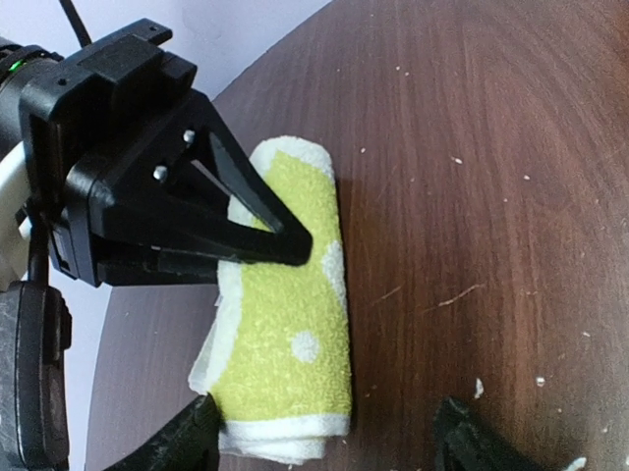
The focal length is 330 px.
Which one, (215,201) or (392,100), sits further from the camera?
(392,100)

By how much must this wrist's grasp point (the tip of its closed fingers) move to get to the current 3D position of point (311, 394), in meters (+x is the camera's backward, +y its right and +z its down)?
(-0.002, -0.005, -0.007)

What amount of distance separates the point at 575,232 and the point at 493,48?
0.350 feet

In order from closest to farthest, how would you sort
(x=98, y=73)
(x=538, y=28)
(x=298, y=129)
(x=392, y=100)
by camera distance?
(x=98, y=73)
(x=538, y=28)
(x=392, y=100)
(x=298, y=129)

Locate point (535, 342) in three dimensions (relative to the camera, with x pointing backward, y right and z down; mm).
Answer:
(-84, 65, 30)

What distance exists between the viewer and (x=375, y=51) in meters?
0.202

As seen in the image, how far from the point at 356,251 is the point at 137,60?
11.6 centimetres

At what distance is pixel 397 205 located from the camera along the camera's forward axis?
5.61 inches

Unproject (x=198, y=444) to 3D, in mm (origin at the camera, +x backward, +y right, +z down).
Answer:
(-74, -34, 54)

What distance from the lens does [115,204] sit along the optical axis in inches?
3.03

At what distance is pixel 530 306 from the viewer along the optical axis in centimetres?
8.9

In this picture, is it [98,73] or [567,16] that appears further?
[567,16]

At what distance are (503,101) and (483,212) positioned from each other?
0.179 ft

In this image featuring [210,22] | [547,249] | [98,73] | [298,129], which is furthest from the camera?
[210,22]

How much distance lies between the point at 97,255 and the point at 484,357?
13.8 centimetres

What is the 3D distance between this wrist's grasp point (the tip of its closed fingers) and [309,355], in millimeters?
20

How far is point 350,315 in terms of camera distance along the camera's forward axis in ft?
0.454

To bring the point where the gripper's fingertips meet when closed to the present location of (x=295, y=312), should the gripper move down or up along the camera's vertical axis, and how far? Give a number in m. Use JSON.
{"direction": "up", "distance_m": 0.030}

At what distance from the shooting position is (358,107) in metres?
0.191

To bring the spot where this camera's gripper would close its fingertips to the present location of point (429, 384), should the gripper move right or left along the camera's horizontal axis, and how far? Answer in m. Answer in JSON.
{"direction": "right", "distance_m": 0.036}

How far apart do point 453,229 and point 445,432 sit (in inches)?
2.87

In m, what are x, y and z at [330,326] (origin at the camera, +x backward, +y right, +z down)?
(-0.113, 0.003, 0.028)

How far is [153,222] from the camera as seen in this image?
0.285 ft

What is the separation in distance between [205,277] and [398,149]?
0.349 ft

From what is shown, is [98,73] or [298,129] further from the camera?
[298,129]

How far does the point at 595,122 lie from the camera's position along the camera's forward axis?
8.8cm

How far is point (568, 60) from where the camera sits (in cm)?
10.1
